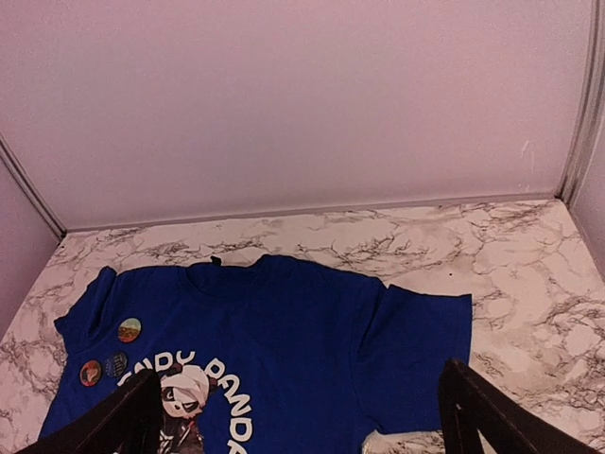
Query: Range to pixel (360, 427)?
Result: 28.7 centimeters
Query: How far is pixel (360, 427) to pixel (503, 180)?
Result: 44.7 centimeters
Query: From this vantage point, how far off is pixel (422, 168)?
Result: 49.5 centimeters
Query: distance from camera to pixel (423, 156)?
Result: 48.0 centimeters
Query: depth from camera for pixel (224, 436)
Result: 30.7 centimeters
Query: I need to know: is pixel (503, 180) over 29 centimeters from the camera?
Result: Yep
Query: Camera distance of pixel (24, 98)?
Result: 48.9 centimeters
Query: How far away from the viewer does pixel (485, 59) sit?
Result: 35.5 centimeters
